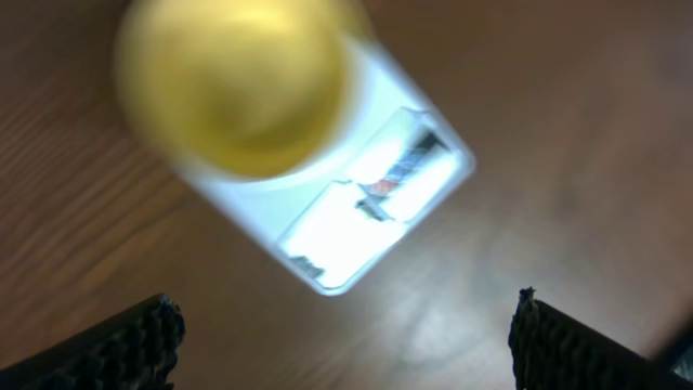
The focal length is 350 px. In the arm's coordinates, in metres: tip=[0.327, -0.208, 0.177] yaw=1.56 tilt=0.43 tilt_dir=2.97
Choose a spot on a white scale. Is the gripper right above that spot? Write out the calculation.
White scale: pixel (328, 215)
Where the gripper would land: (330, 232)
Gap right in the picture ≈ -0.001 m
Gap up in the picture ≈ 0.013 m
Picture right, in the arm's axes = (cos(yaw), sin(yaw)) = (cos(1.56), sin(1.56)) = (0.011, 1.000)
Picture up, in the arm's axes = (-sin(yaw), cos(yaw)) = (-1.000, 0.011)
Move = gap right × picture right + gap up × picture up = -0.001 × (0.011, 1.000) + 0.013 × (-1.000, 0.011) = (-0.013, -0.001) m
Target = tip + move = (0.327, -0.208) + (-0.013, -0.001) = (0.314, -0.209) m
Length of the move = √((-0.013)² + (-0.001)²) = 0.013 m
Lined up (within 0.02 m)? 0.013 < 0.02, so yes
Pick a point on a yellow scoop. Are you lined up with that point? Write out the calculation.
Yellow scoop: pixel (234, 70)
Where the gripper would land: (330, 232)
Gap right in the picture ≈ -0.063 m
Gap up in the picture ≈ 0.106 m
Picture right, in the arm's axes = (cos(yaw), sin(yaw)) = (cos(1.56), sin(1.56)) = (0.011, 1.000)
Picture up, in the arm's axes = (-sin(yaw), cos(yaw)) = (-1.000, 0.011)
Move = gap right × picture right + gap up × picture up = -0.063 × (0.011, 1.000) + 0.106 × (-1.000, 0.011) = (-0.107, -0.062) m
Target = tip + move = (0.327, -0.208) + (-0.107, -0.062) = (0.220, -0.270) m
Length of the move = √((-0.107)² + (-0.062)²) = 0.124 m
Lined up (within 0.02 m)? 0.124 ≥ 0.02, so no
